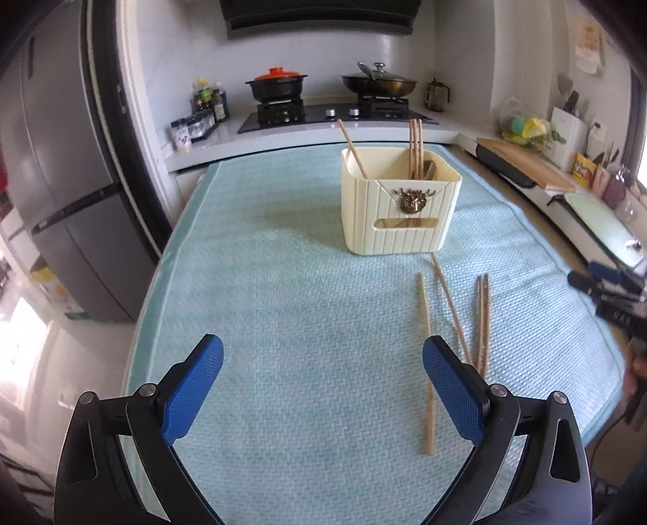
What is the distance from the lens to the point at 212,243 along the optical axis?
1.348 feet

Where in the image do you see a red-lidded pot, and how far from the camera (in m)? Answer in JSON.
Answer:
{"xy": [277, 84], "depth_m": 0.741}

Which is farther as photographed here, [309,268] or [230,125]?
[230,125]

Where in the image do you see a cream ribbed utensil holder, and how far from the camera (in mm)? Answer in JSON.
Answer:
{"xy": [398, 206], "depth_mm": 307}

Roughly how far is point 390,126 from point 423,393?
0.78 meters

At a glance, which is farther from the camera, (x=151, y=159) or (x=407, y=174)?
(x=151, y=159)

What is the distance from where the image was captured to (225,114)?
976mm

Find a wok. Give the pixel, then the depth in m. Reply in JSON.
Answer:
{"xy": [378, 82], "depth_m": 0.724}

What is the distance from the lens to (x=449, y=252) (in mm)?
369

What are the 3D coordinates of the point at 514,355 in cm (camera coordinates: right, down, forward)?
(24.5, 11.3, 23.2)

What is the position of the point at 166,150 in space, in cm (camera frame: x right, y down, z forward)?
(-52.2, -39.8, 65.8)

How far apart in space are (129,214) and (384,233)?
2.855 ft

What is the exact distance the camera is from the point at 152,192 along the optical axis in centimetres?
65.7

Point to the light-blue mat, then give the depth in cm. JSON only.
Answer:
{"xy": [282, 323], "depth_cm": 29.8}

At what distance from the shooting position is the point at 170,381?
71 mm

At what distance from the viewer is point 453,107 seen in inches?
37.06

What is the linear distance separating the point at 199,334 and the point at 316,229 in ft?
0.81

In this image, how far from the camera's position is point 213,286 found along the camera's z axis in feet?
1.13

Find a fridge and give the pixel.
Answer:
[68,161]

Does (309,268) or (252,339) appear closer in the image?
(252,339)

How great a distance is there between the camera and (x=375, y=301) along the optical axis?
313 millimetres

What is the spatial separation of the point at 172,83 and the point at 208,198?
0.63 m
